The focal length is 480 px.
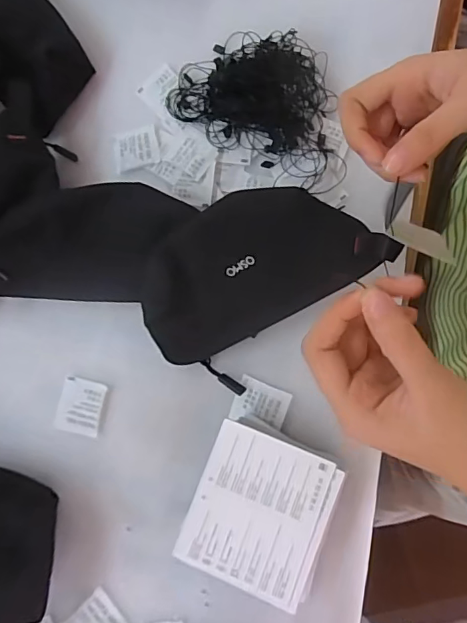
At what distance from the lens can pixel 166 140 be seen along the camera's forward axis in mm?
430

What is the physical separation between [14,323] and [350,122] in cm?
34.6

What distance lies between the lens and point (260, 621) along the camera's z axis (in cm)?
43.6

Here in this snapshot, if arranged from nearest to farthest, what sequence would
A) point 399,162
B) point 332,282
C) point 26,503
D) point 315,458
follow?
1. point 399,162
2. point 332,282
3. point 315,458
4. point 26,503

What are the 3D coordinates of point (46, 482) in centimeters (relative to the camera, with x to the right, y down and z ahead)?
(-14.0, 12.3, 45.7)

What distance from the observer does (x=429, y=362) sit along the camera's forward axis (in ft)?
0.756

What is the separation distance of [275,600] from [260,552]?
1.25 inches

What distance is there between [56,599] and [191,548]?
0.418 ft

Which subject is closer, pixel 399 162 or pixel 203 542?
pixel 399 162

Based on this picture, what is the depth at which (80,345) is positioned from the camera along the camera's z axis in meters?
0.451

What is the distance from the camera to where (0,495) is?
42.7 cm

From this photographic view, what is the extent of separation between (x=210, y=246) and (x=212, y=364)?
110 millimetres

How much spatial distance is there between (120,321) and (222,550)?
186 mm

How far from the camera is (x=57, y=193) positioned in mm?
396

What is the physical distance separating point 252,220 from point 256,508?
211 millimetres

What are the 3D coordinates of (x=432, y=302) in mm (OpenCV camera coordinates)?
(176, -8, 411)

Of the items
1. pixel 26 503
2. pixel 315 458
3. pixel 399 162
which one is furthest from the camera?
pixel 26 503

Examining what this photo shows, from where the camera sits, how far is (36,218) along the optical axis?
398 mm

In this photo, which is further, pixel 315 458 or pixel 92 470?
pixel 92 470

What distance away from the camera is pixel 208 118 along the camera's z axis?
41.2 cm

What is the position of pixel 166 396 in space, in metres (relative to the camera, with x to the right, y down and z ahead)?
(-0.049, 0.060, 0.430)

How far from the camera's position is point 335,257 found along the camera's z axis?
0.329 meters

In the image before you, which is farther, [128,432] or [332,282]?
[128,432]
